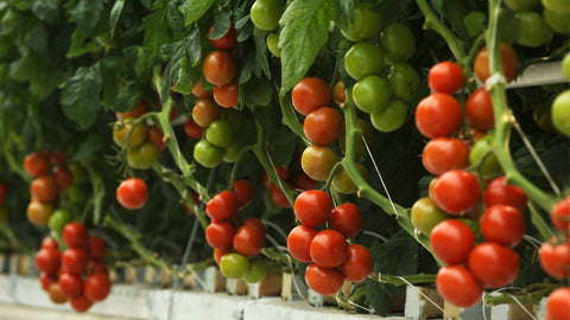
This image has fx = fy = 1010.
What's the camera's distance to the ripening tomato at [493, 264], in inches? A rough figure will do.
approx. 51 in
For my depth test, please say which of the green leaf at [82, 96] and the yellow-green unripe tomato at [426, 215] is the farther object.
the green leaf
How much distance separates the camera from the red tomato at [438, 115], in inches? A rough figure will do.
approx. 55 in
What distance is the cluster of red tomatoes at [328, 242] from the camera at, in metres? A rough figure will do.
approx. 1.57 m
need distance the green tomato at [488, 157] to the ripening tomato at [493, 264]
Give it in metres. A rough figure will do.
approx. 0.17 m
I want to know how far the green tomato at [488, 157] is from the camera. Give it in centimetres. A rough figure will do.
approx. 139 cm
